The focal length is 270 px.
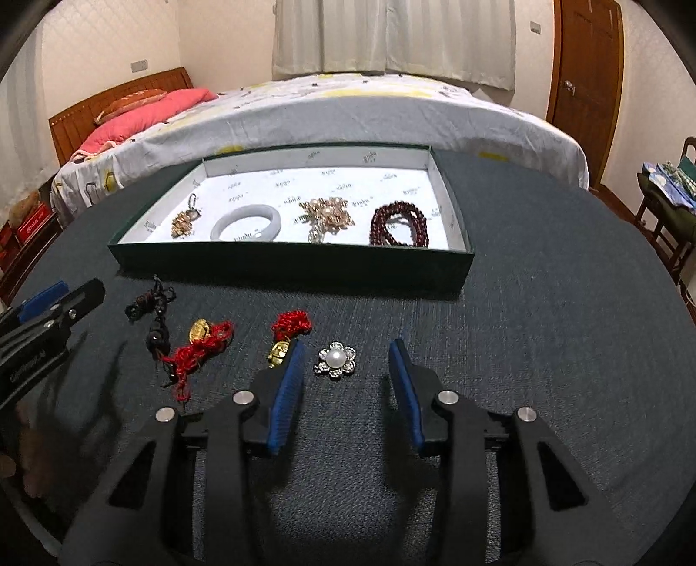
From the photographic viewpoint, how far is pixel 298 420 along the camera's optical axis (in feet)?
0.40

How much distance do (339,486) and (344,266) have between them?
0.13 m

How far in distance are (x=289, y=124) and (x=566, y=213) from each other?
52.6 centimetres

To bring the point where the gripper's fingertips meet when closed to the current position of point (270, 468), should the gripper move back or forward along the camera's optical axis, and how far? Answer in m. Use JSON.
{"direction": "back", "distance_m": 0.027}

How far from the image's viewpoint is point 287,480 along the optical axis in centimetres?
9.9

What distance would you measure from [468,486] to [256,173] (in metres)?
0.38

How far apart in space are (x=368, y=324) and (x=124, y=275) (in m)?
0.25

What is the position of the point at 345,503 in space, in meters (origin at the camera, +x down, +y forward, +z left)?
(0.100, 0.090, 0.001)

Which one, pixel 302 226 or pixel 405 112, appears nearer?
pixel 302 226

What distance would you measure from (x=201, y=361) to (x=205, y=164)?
1.050 feet

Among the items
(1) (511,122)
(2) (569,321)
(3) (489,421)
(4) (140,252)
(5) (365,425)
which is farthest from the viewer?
(1) (511,122)

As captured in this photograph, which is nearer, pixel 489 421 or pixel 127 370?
pixel 489 421

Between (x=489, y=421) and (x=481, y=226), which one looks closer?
(x=489, y=421)

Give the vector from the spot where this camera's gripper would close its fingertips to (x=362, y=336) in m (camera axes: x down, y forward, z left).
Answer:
(-0.004, 0.026, -0.008)

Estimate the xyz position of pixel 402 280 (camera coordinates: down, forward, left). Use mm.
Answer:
(0, 172, -36)

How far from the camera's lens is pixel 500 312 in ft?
0.53

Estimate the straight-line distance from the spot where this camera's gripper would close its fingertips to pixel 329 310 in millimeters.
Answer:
46

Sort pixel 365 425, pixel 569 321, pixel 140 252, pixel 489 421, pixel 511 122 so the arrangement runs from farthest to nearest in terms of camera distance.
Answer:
pixel 511 122, pixel 140 252, pixel 569 321, pixel 365 425, pixel 489 421

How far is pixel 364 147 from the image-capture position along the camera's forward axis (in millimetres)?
304

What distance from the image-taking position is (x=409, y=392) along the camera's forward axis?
7.9cm

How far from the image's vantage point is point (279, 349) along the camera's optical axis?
0.471 ft

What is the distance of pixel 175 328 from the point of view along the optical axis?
0.16 meters

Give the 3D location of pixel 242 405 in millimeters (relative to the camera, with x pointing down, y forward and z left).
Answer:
(37, 70, 32)

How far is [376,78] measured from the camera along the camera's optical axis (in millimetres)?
1126

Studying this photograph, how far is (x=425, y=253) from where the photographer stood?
0.15 meters

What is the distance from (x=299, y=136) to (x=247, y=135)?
0.13 metres

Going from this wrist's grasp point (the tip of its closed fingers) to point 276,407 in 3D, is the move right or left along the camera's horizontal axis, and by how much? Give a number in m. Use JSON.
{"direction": "left", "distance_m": 0.023}
